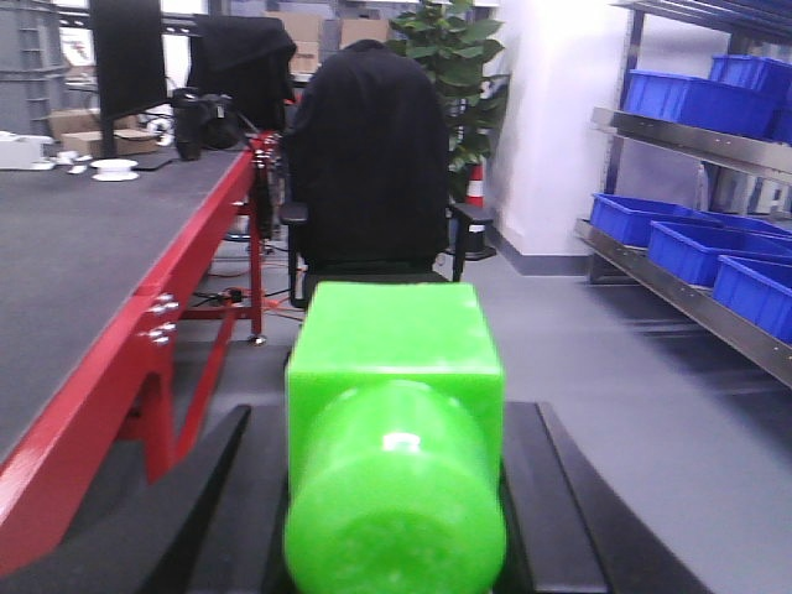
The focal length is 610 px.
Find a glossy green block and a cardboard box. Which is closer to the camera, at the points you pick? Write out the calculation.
Glossy green block: at (397, 371), depth ~ 8.8 cm
Cardboard box: at (130, 141), depth ~ 188.8 cm
Compare the depths: 8.8 < 188.8
Closer to the camera: glossy green block
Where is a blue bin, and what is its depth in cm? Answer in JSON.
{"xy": [751, 287], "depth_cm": 192.3}
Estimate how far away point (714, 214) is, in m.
2.833
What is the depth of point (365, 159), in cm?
203.6
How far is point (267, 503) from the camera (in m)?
0.089
